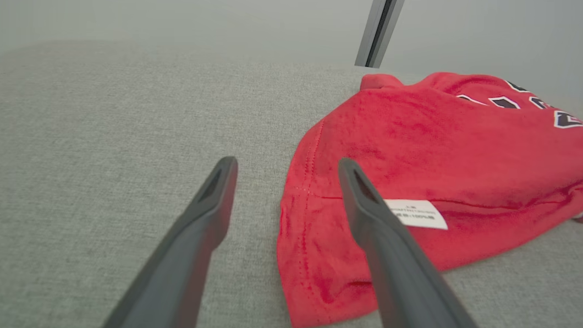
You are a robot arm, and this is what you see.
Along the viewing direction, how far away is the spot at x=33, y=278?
It's 13.2 cm away.
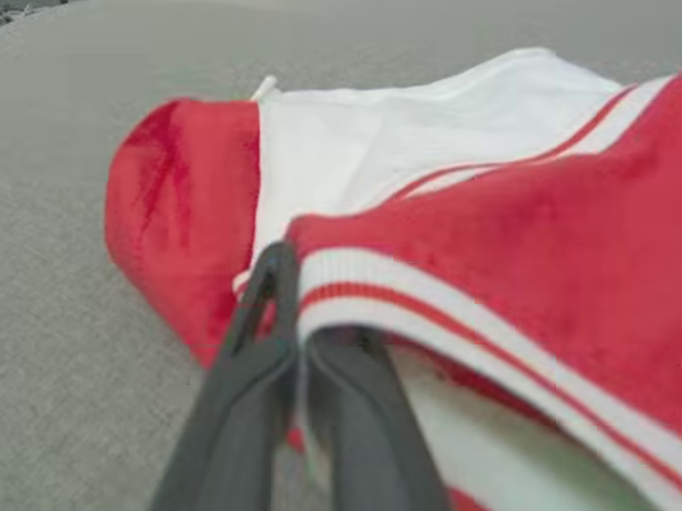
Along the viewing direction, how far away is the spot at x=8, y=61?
It's 40.6 cm away.
